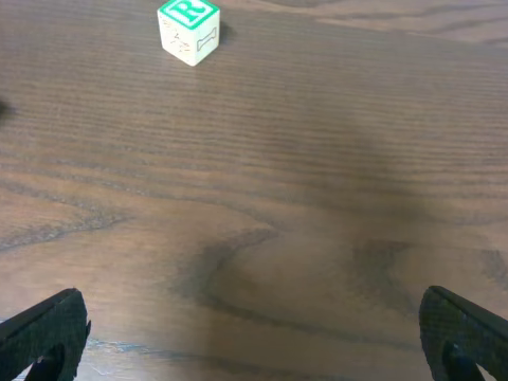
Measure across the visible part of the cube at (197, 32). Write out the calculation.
True size ≈ 4.0 cm
Endpoints: (160, 32), (219, 32)
Size in pixels = 219 − 160 = 59 px
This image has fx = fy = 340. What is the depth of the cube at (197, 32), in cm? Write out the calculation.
Depth = focal length × true size ÷ size in pixels = 340 × 4.0 ÷ 59 = 23.1 cm
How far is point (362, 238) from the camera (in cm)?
19.7
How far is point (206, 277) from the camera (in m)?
0.179
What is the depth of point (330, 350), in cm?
17.0
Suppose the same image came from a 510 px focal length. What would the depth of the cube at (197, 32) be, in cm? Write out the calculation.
Depth = focal length × true size ÷ size in pixels = 510 × 4.0 ÷ 59 = 34.6 cm
